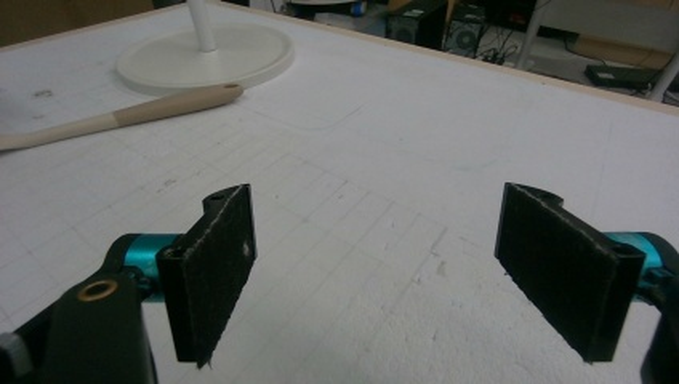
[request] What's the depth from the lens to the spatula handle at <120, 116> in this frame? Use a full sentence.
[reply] Looking through the camera, the spatula handle at <120, 116> is about 31 cm away.
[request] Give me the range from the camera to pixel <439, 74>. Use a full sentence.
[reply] Relative to the camera, pixel <439, 74> sits at a depth of 39 cm.
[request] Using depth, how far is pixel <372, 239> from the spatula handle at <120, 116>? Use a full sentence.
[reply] The 3D distance between pixel <372, 239> and the spatula handle at <120, 116> comes to 25 cm.
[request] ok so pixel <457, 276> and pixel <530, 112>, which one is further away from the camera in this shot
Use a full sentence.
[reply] Of pixel <457, 276> and pixel <530, 112>, the more distant from the viewpoint is pixel <530, 112>.
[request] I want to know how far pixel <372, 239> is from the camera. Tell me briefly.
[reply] Pixel <372, 239> has a depth from the camera of 21 cm.
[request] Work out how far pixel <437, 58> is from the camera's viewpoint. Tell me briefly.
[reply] The camera sees pixel <437, 58> at a depth of 43 cm.
